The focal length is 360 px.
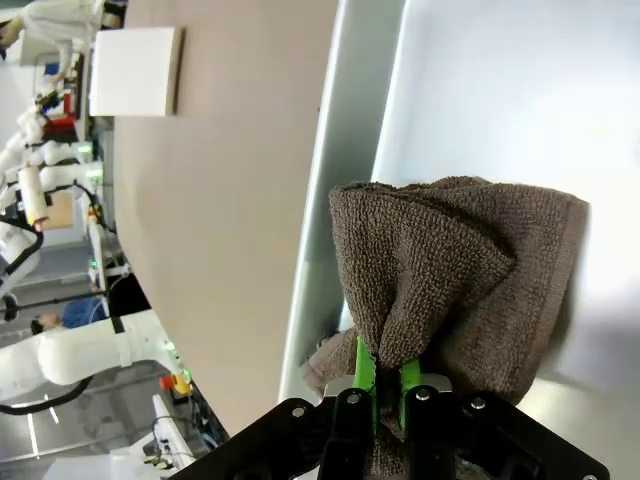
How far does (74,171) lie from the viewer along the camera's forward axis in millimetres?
1747

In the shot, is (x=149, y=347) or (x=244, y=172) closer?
(x=244, y=172)

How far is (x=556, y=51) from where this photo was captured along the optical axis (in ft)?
0.306

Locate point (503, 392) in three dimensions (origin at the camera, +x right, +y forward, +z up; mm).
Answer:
(62, 103, -47)

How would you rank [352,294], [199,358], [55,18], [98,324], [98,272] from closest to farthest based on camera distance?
[352,294], [199,358], [98,324], [55,18], [98,272]

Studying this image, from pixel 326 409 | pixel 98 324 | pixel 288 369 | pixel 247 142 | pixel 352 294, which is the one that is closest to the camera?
pixel 326 409

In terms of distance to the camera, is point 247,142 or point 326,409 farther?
point 247,142

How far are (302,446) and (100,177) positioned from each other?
216.2cm

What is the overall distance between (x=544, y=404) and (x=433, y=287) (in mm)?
73

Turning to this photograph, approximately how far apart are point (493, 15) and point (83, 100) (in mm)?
2067

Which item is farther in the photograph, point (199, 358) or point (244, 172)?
point (199, 358)

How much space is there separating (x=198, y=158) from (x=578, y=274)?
12.56 inches

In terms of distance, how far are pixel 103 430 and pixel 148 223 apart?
3.454 meters

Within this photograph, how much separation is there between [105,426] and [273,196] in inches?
148.87

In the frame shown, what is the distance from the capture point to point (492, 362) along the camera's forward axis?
10.8cm

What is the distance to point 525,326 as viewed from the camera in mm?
100

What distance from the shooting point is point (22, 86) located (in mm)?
3673

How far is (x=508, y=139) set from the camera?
11.6 cm

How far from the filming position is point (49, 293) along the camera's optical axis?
4.145 meters

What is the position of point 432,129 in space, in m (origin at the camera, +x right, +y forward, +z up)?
(0.049, 0.141, 0.050)

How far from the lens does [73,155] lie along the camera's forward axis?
1961 millimetres

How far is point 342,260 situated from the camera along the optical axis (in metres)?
0.129

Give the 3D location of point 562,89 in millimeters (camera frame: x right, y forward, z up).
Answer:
(85, 96, 55)
